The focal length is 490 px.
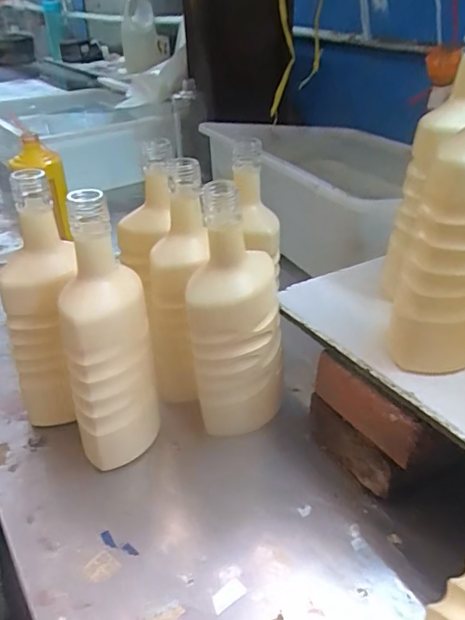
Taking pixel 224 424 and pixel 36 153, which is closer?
pixel 224 424

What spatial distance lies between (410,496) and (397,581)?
0.262 feet

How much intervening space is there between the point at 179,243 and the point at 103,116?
0.696 m

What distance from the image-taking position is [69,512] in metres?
0.439

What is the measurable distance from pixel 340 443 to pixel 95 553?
23.6cm

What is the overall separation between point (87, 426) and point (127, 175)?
0.728 metres

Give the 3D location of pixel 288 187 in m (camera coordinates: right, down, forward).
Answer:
(0.066, -0.144, 0.581)

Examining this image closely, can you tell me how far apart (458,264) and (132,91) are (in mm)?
834

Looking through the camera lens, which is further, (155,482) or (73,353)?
(155,482)

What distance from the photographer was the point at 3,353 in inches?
24.38

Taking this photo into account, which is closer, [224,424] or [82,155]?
[224,424]

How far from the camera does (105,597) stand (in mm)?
377

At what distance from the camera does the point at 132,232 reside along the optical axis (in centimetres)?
51.7

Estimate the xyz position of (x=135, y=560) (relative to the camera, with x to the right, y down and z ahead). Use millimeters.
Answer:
(-79, 204, 402)

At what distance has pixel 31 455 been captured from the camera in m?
0.489

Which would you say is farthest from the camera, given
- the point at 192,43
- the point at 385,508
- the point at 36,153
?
the point at 192,43

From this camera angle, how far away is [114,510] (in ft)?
1.451

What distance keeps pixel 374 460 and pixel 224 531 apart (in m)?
0.145

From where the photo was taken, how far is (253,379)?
47.1 cm

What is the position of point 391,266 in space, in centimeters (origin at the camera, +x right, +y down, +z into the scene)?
(15.3, -4.2, 47.7)

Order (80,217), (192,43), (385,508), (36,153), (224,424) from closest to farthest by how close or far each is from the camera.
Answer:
1. (80,217)
2. (385,508)
3. (224,424)
4. (36,153)
5. (192,43)

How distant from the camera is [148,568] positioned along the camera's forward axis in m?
0.396

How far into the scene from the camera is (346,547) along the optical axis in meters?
0.412
